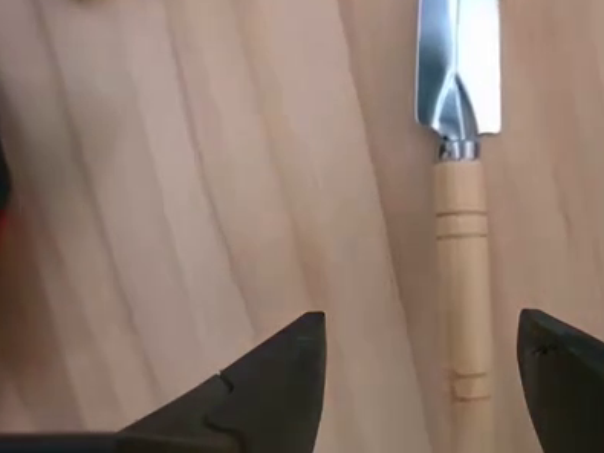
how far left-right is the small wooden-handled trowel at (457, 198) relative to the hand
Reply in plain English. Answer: With respect to the gripper tips, the lateral displacement of the small wooden-handled trowel at (457, 198) is 0.6 inches right.
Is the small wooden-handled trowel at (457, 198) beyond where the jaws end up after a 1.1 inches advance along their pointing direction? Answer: Yes.
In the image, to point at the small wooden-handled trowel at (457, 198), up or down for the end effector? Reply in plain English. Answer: In my own camera frame, to point at the small wooden-handled trowel at (457, 198) I have to go up.
